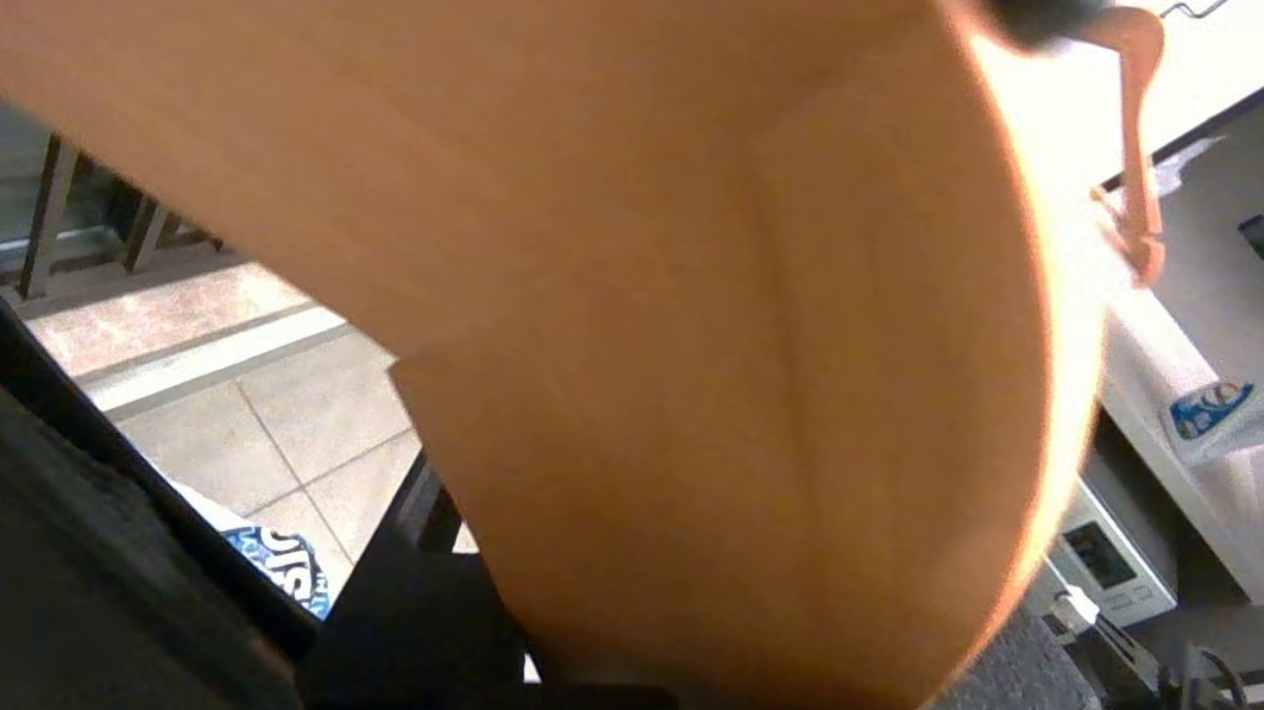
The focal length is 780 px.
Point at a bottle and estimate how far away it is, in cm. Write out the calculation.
Position in the image: (1230, 416)
Opposite edges: (1237, 383), (1257, 444)
Size in pixels = √((1257 - 1237)² + (444 - 383)²) = 64 px
Actual size ≈ 9.8 cm
Distance from the camera = focal length × actual size / size in pixels = 780 × 9.8 / 64 = 119.4 cm
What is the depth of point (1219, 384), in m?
1.26
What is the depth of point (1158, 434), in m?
1.30
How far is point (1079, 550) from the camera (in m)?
1.40
